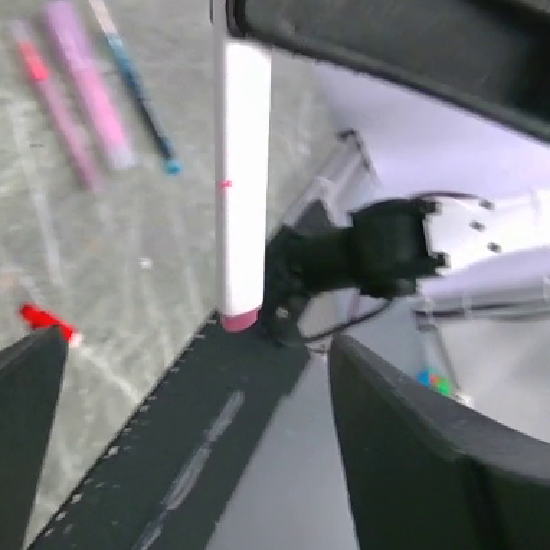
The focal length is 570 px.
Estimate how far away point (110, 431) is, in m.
0.367
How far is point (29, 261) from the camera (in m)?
0.339
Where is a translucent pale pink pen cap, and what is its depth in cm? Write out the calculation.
Pixel: (62, 17)
Opposite edges: (55, 1), (122, 168)
Size in pixels = √((122 - 55)² + (168 - 1)²) = 180 px
True size ≈ 11.6 cm
Depth = focal length × true size / size in pixels = 570 × 11.6 / 180 = 36.7 cm
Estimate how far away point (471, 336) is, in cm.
96.7
